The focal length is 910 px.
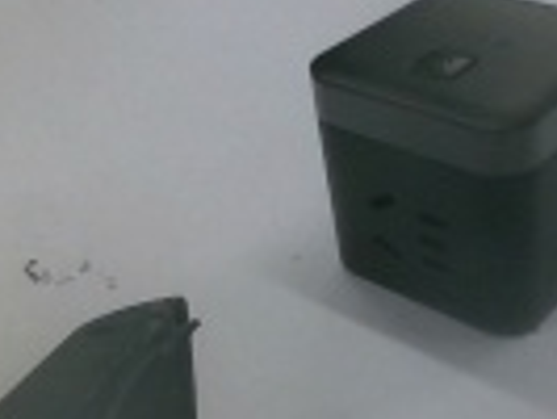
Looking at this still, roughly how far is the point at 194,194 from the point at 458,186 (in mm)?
110

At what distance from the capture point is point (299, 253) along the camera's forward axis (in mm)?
249

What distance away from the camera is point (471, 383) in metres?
0.197

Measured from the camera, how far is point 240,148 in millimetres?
300

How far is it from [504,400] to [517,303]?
0.076ft

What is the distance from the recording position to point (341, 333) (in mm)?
219

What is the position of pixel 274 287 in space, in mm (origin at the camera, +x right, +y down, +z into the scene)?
(0, 20, 238)

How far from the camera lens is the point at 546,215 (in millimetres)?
193

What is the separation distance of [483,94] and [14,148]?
18.8cm

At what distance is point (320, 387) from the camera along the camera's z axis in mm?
205

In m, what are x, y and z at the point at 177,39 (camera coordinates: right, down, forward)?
(-0.037, -0.066, 0.380)

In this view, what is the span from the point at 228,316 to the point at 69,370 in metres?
0.148

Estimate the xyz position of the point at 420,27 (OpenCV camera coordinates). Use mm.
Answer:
(35, -43, 220)

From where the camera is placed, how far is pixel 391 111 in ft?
0.639

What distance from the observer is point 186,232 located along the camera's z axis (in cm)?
26.6

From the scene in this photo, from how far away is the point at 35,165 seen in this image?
0.311 meters
